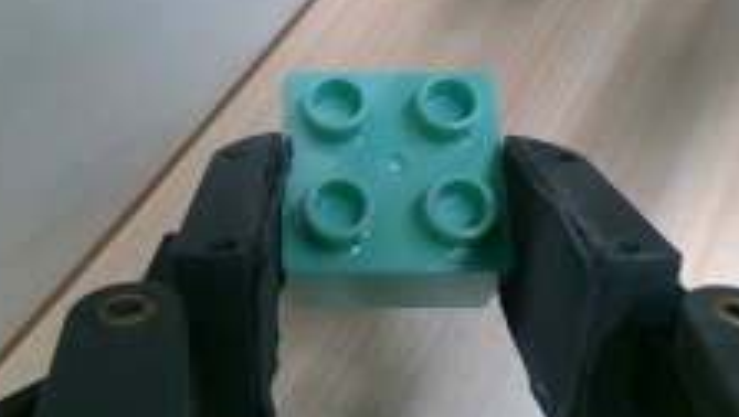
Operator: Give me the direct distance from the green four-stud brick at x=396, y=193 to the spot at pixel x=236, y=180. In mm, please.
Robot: The spot at pixel x=236, y=180 lies at a distance from the green four-stud brick at x=396, y=193 of about 20mm.
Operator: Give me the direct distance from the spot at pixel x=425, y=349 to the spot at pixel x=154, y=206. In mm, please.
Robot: The spot at pixel x=154, y=206 lies at a distance from the spot at pixel x=425, y=349 of about 59mm.
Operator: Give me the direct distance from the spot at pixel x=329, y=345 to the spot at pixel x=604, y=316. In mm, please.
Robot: The spot at pixel x=604, y=316 lies at a distance from the spot at pixel x=329, y=345 of about 71mm.
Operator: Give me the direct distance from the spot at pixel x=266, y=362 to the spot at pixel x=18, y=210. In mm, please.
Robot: The spot at pixel x=18, y=210 lies at a distance from the spot at pixel x=266, y=362 of about 45mm.
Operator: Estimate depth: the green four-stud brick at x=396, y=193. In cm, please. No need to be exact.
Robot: The distance from the camera to the green four-stud brick at x=396, y=193 is 9cm.
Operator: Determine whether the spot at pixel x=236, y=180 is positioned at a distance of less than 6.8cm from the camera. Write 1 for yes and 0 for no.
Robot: 0
